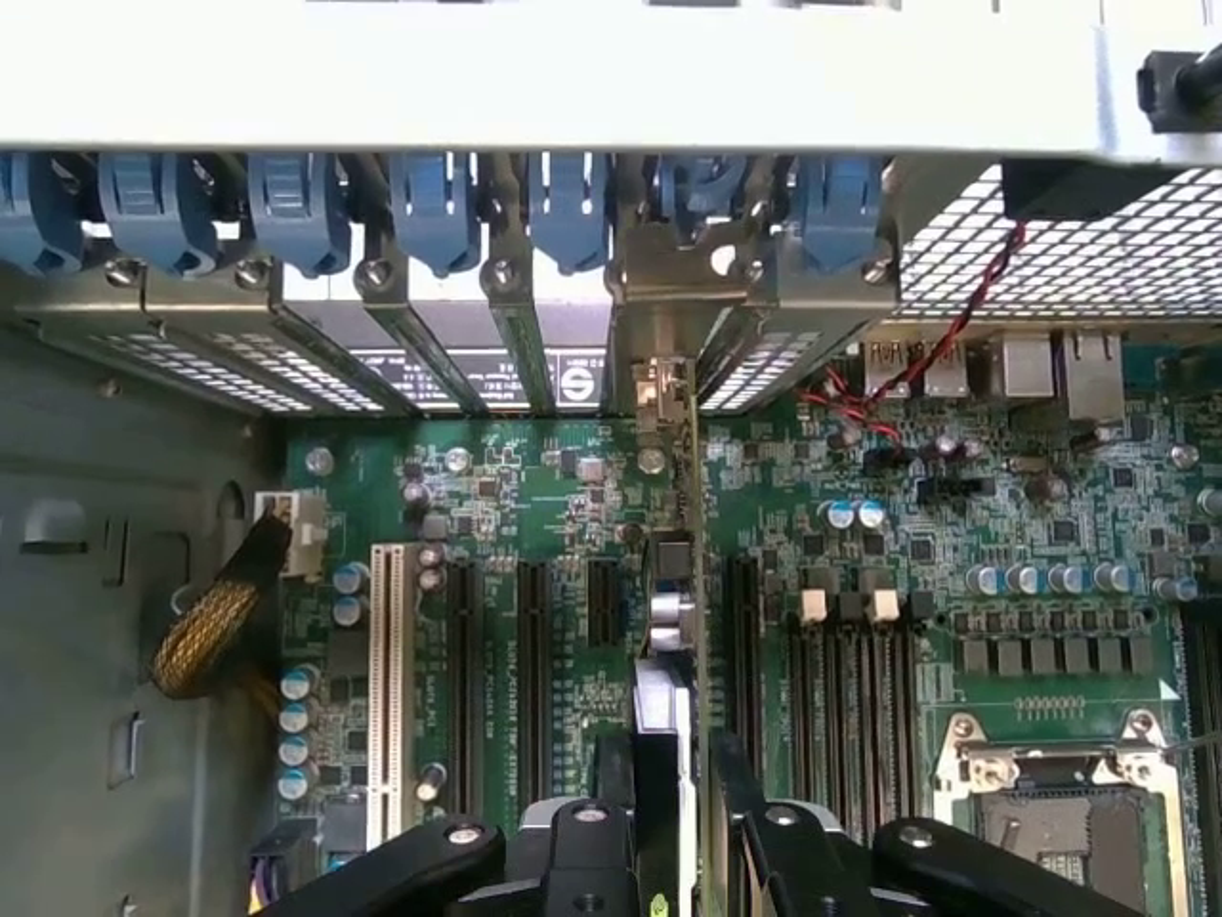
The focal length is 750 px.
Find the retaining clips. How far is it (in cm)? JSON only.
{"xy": [411, 201], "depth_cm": 10.7}
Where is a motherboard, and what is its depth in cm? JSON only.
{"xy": [1070, 518], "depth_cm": 23.4}
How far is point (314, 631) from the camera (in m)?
0.221
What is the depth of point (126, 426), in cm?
15.9
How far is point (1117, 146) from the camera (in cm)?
8.4
